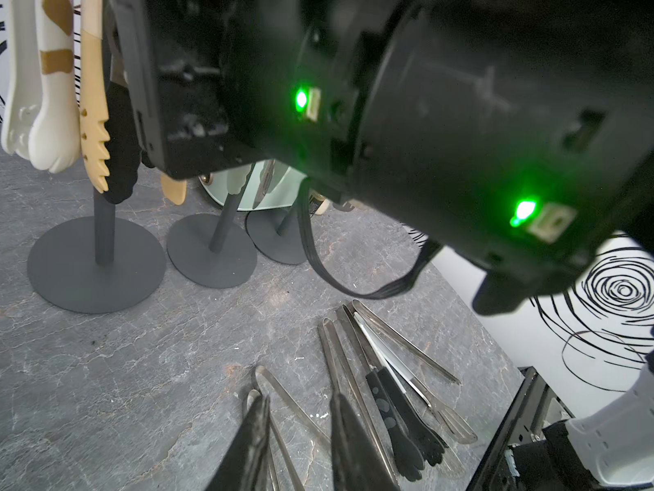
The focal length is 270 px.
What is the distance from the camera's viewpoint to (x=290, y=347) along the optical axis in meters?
0.392

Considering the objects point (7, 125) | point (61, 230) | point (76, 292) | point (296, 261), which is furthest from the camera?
point (296, 261)

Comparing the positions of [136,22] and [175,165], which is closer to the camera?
[136,22]

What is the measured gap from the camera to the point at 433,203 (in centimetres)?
6.8

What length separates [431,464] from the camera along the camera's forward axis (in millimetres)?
384

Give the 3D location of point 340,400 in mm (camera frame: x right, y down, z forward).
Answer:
(4, 47, 90)

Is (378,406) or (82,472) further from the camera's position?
(378,406)

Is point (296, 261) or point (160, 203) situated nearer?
point (160, 203)

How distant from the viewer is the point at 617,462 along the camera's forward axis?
36.3cm

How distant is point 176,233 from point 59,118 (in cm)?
26.3

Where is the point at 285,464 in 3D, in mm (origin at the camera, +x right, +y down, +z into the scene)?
(-47, 227, 298)

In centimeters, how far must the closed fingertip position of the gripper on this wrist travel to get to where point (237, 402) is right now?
26.4

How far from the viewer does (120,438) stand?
0.234 m

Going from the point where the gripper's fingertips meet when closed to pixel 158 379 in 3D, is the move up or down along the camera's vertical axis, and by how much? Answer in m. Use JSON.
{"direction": "down", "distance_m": 0.084}

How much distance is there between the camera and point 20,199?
1.001 feet

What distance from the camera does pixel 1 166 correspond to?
1.036ft

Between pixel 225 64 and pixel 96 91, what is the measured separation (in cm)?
12.0

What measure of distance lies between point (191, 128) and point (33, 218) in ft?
1.244

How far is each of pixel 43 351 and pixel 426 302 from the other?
2.139ft

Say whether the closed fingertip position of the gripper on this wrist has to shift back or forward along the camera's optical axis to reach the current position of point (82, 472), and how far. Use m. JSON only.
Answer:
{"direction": "forward", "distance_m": 0.115}

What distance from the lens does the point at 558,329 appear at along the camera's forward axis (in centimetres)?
68.5

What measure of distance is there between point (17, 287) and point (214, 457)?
26.5 cm

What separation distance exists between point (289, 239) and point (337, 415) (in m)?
0.457

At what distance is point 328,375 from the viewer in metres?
0.399

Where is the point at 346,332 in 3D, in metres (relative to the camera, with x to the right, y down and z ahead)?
(0.029, 0.137, 0.465)

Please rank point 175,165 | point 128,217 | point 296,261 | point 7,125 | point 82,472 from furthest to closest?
point 296,261, point 128,217, point 82,472, point 7,125, point 175,165

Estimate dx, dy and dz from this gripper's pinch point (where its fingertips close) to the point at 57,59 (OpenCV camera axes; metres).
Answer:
(-0.139, -0.148, 0.043)
